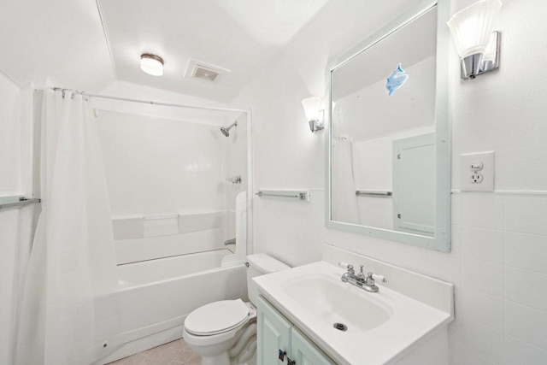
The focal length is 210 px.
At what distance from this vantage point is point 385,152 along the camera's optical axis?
3.45 feet

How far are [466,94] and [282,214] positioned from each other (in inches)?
51.3

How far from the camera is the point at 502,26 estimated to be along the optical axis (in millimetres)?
677

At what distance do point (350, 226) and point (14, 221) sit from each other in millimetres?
1947

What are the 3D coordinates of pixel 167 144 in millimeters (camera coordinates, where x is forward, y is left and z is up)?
(2697, 1343, 478)

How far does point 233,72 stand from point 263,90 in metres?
0.41

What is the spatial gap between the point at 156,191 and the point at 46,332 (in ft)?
5.01

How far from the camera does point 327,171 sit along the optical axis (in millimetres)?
1295

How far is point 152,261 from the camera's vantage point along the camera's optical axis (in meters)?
2.45

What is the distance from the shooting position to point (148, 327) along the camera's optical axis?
1.72 metres

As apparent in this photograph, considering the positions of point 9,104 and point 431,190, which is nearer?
point 431,190

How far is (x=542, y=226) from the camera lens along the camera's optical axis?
1.97 ft

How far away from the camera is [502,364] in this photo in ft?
2.18

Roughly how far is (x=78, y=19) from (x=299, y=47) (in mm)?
1427

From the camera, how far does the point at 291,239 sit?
1623mm

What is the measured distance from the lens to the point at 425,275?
85 cm

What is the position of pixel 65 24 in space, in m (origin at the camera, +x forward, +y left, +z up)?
(1.25, 1.23, 0.93)

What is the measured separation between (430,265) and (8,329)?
7.30 ft

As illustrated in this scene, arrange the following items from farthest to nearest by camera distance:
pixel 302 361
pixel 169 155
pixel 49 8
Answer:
pixel 169 155 → pixel 49 8 → pixel 302 361

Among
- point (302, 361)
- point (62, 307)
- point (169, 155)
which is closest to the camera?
point (302, 361)

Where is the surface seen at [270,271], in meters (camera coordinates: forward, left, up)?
(1.52, 0.02, -0.64)

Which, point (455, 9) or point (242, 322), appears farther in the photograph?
point (242, 322)

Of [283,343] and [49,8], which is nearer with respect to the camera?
[283,343]
